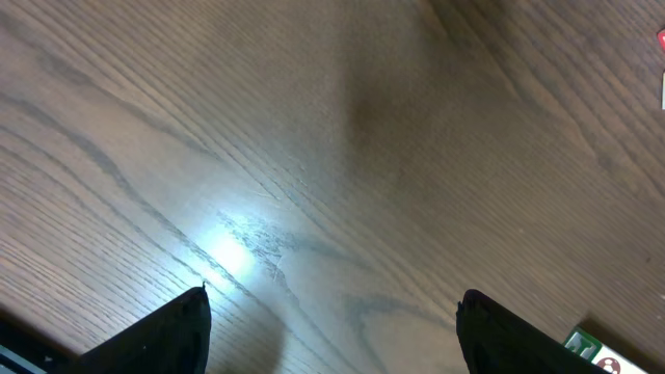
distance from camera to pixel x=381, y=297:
28 centimetres
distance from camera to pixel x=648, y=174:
28 centimetres
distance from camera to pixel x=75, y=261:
27 centimetres
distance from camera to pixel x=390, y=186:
27 centimetres
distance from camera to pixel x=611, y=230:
28 centimetres
